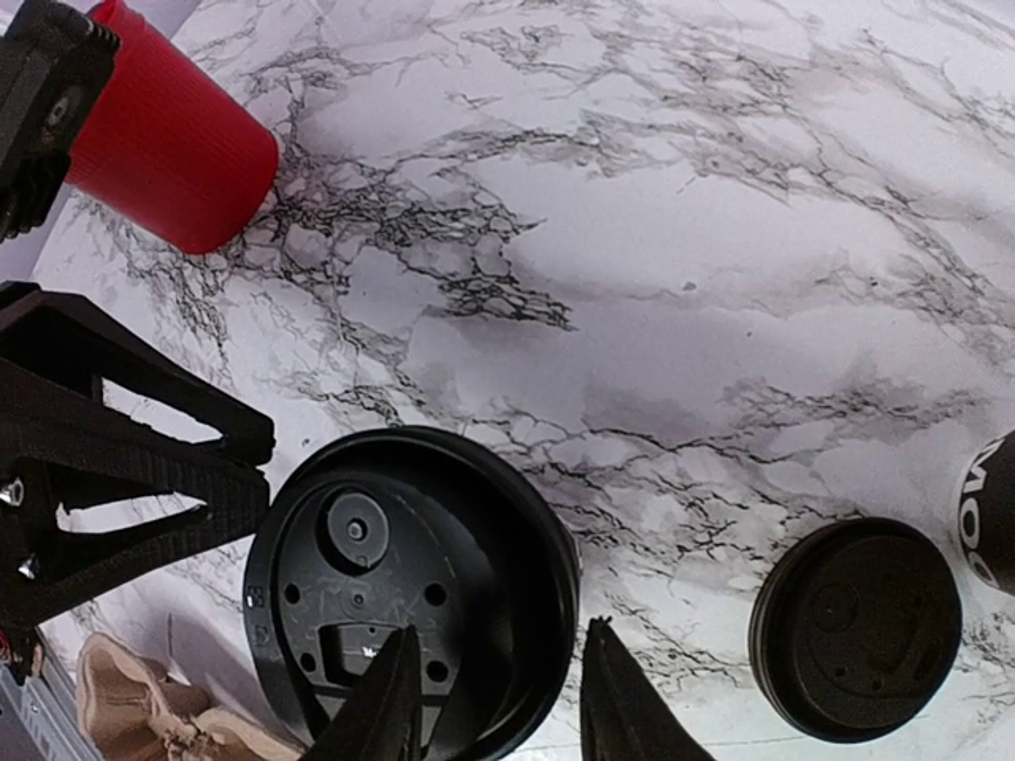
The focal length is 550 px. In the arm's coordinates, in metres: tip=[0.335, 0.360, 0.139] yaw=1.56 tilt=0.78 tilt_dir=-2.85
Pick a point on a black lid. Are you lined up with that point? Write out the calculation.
Black lid: pixel (858, 611)
Where the gripper would land, going straight down: (508, 647)
Gap right in the picture: about 0.103 m
Gap up in the picture: about -0.017 m, ignoring height (the point only appears above the landing spot because of the viewpoint)
Picture right, in the arm's axes = (cos(yaw), sin(yaw)) = (cos(1.56), sin(1.56)) = (0.011, 1.000)
Picture up, in the arm's axes = (-sin(yaw), cos(yaw)) = (-1.000, 0.011)
Move = gap right * picture right + gap up * picture up = 0.103 * (0.011, 1.000) + (-0.017) * (-1.000, 0.011) = (0.018, 0.103) m
New position = tip + move = (0.335, 0.360) + (0.018, 0.103) = (0.353, 0.463) m
Length of the move = sqrt(0.018^2 + 0.103^2) = 0.105 m
Lined up (within 0.02 m)? 0.105 >= 0.02, so no
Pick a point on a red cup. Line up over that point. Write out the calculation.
Red cup: pixel (167, 149)
Where the gripper would land, going straight down: (508, 647)
Gap right in the picture: about -0.202 m
Gap up in the picture: about 0.216 m
Picture right, in the arm's axes = (cos(yaw), sin(yaw)) = (cos(1.56), sin(1.56)) = (0.011, 1.000)
Picture up, in the arm's axes = (-sin(yaw), cos(yaw)) = (-1.000, 0.011)
Move = gap right * picture right + gap up * picture up = -0.202 * (0.011, 1.000) + 0.216 * (-1.000, 0.011) = (-0.218, -0.200) m
New position = tip + move = (0.335, 0.360) + (-0.218, -0.200) = (0.117, 0.160) m
Length of the move = sqrt((-0.218)^2 + (-0.200)^2) = 0.296 m
Lined up to begin with (within 0.02 m)? 0.296 >= 0.02, so no
